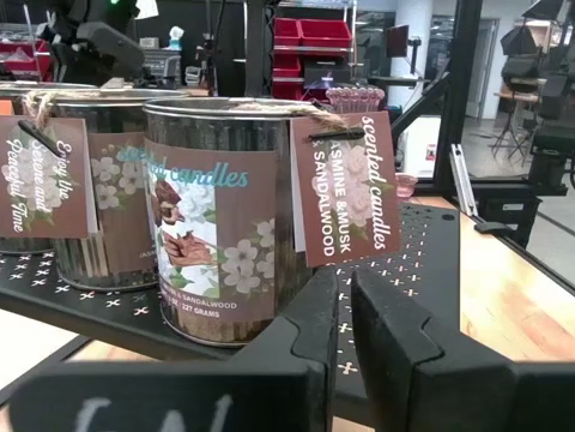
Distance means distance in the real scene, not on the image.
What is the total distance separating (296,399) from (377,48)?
4786 millimetres

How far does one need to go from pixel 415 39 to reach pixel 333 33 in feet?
3.045

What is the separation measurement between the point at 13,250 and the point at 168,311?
12.9 centimetres

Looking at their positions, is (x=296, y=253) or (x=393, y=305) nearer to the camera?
(x=393, y=305)

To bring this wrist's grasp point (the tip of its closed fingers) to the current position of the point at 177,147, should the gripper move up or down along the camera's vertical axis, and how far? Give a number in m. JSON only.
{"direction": "up", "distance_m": 0.044}

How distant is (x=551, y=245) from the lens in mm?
2484

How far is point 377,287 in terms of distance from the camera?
0.088 metres

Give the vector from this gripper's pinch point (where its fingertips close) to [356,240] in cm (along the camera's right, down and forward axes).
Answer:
(0.7, -1.2, 2.6)

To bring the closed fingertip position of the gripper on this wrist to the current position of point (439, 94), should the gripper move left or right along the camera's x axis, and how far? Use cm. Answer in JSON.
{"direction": "right", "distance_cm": 28.7}

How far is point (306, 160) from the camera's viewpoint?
0.128 meters

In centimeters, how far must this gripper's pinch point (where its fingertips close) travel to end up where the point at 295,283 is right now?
4.8

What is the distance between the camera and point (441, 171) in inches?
31.71

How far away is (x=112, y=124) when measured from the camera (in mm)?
174

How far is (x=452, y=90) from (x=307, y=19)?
3.654 meters

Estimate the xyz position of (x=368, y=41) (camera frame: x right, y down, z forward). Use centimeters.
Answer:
(91.0, -194.8, 429.0)

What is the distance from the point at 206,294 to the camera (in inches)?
5.85

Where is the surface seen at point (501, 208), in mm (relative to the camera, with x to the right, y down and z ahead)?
(463, -17, 808)

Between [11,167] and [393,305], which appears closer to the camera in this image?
[393,305]

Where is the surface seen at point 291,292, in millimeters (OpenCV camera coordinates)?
(2, 30, 155)

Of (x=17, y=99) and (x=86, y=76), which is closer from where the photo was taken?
(x=17, y=99)

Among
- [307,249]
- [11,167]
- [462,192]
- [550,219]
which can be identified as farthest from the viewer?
[550,219]

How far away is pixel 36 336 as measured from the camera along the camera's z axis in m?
0.390

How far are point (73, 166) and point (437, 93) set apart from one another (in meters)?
0.741

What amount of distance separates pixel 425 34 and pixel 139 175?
470.7 centimetres

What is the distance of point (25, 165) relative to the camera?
0.166m

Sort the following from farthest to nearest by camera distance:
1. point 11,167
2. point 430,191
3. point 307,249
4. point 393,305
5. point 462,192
1. point 430,191
2. point 462,192
3. point 11,167
4. point 307,249
5. point 393,305

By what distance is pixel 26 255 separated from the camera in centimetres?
23.2
